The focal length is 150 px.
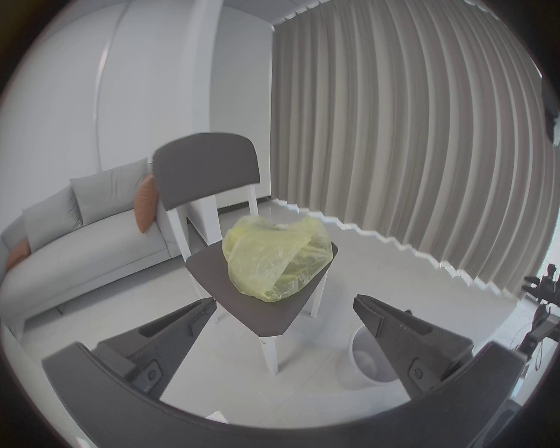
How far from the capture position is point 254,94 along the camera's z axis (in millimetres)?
1578

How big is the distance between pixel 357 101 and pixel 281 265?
1.609m

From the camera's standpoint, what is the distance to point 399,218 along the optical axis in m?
1.178

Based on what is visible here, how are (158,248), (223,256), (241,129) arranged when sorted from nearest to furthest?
(223,256) → (158,248) → (241,129)

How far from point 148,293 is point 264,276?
974mm

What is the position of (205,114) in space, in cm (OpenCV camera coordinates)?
(-47.7, -70.2, 76.9)

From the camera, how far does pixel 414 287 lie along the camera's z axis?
819 mm

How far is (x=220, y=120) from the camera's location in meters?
1.459

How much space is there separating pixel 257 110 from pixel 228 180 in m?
1.817

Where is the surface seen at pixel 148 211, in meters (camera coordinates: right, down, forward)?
(-0.727, -0.070, 0.663)

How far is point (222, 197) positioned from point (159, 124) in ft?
3.515

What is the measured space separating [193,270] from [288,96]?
223.0 centimetres

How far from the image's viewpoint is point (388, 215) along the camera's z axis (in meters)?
1.224

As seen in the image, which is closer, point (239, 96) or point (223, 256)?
point (223, 256)

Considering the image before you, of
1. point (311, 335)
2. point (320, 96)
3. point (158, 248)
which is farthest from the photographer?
point (320, 96)

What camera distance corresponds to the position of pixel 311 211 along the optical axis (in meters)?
1.847

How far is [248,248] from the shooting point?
0.346 m

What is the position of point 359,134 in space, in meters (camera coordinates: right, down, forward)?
(0.734, -0.834, 1.181)

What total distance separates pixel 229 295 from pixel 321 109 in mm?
1837

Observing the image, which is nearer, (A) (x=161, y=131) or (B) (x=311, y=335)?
(B) (x=311, y=335)

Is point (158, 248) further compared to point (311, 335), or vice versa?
point (158, 248)

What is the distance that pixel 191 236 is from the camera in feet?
4.559

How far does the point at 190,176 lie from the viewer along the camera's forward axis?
394 millimetres
